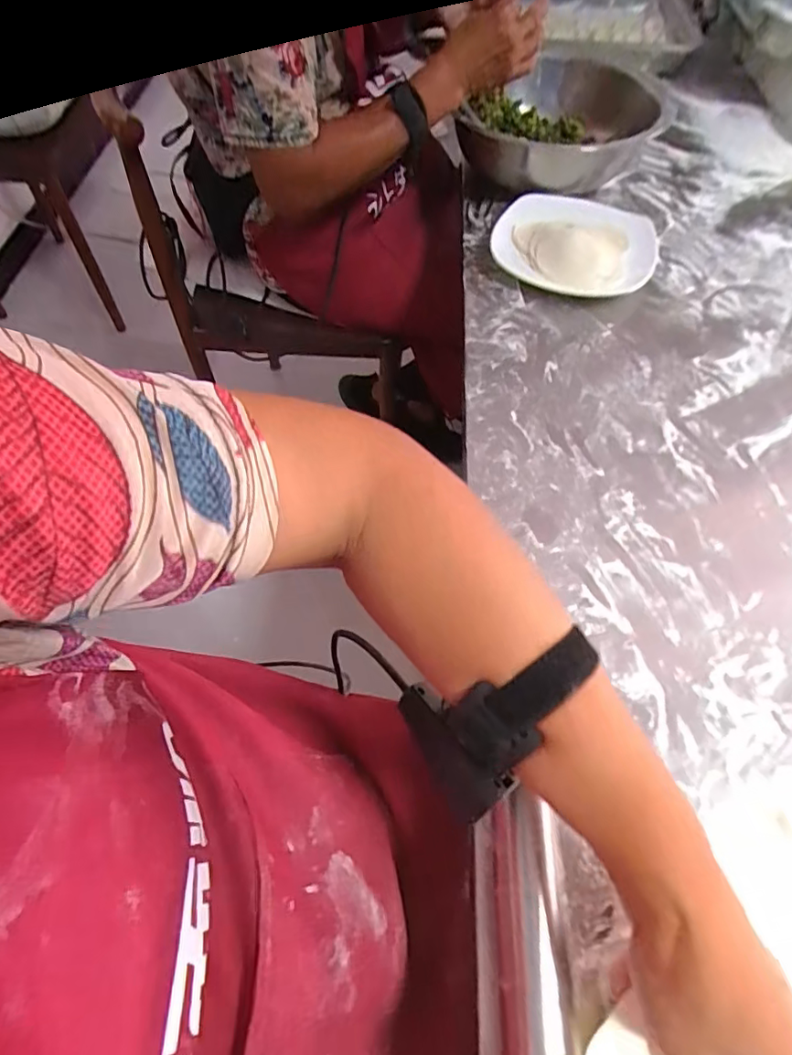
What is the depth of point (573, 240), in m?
0.572
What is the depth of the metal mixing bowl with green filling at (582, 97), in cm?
63.4
